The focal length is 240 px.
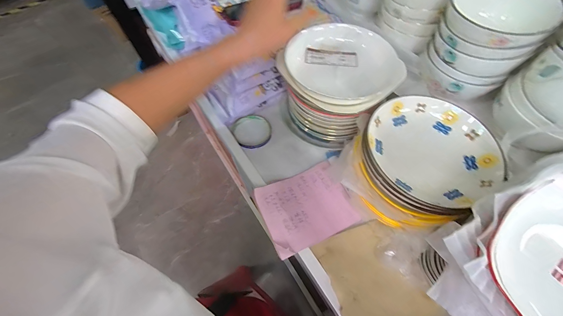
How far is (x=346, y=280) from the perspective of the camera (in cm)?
37.2

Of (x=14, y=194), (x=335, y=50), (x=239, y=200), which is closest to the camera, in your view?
(x=14, y=194)

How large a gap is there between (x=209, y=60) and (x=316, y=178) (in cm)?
27.4

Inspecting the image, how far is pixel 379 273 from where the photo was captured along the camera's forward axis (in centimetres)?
37.4

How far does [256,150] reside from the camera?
1.646 feet

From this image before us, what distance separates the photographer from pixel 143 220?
1.087m

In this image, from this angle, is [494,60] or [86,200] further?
[494,60]

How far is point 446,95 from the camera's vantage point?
41.0 centimetres

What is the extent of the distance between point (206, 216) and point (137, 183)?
14.71 inches

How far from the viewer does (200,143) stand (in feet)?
4.244

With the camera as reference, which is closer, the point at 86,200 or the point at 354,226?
the point at 86,200

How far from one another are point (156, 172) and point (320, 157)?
100.2 cm

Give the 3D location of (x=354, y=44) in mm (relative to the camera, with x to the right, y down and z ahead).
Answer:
(137, -215, 458)

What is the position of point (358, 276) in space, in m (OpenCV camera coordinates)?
(0.118, 0.183, 0.376)

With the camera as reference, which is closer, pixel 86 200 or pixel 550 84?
pixel 86 200

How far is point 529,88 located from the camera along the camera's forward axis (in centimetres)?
32.6

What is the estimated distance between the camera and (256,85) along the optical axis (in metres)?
0.493

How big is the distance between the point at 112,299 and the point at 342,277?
300 mm

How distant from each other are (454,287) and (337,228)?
7.30 inches

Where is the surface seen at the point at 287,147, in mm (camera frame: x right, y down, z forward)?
(12, -22, 505)

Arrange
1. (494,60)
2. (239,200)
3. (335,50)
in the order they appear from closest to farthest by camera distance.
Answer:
(494,60) → (335,50) → (239,200)

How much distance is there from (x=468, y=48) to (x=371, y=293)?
0.380 meters

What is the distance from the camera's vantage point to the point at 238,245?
41.57 inches
